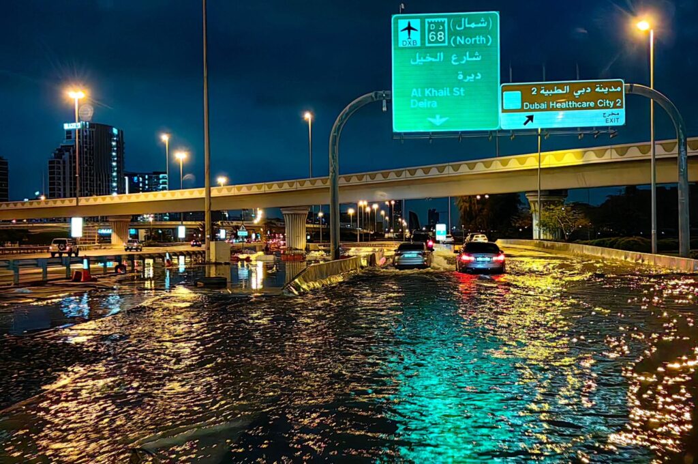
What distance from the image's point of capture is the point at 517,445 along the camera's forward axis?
5723mm

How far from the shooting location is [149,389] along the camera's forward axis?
808cm

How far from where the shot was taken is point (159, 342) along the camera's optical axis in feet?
37.8

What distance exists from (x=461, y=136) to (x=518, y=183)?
32.7m

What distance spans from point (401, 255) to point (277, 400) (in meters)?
29.1

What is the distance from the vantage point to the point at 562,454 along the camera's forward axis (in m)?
5.47

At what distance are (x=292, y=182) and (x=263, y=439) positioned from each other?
6609 centimetres

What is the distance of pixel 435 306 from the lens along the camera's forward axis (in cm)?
1675

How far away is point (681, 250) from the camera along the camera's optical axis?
3080 cm

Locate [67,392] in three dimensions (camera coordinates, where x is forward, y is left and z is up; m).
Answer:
(8.01, 3.71, -2.11)

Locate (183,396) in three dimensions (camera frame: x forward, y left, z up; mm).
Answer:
(7680, 2087, -2070)

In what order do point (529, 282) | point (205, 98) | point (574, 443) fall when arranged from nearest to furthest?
point (574, 443)
point (529, 282)
point (205, 98)

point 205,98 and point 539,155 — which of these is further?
point 539,155

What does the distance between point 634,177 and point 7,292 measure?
4646 centimetres

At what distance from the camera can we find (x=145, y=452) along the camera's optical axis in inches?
223

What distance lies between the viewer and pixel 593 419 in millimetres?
6457

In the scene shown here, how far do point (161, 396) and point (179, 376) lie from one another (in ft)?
3.60

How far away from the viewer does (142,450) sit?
225 inches

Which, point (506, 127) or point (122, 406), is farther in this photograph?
point (506, 127)

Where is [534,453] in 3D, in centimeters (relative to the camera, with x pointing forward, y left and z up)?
(549, -167, -200)

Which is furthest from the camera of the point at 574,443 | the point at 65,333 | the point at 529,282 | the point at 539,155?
the point at 539,155

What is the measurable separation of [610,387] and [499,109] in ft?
70.8
